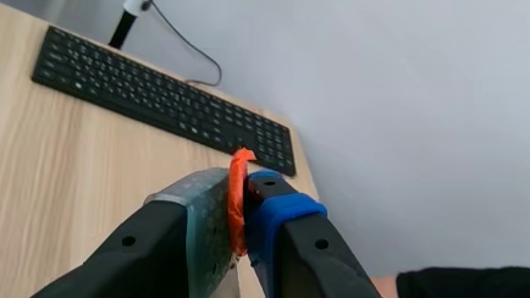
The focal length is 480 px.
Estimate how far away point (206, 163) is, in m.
0.69
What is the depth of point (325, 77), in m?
0.86
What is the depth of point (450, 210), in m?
0.86
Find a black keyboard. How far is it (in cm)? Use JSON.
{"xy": [73, 66], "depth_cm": 64.0}
